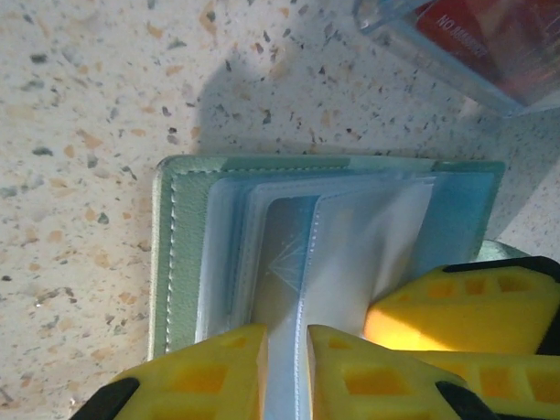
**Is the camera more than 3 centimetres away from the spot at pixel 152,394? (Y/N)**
Y

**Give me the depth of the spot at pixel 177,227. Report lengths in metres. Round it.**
~0.08 metres

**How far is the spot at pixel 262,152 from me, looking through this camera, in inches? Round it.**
~4 inches

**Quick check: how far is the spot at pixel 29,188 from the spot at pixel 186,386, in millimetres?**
~49 millimetres

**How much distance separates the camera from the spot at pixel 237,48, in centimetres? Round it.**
~8 centimetres

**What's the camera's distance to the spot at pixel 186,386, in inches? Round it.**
~3 inches

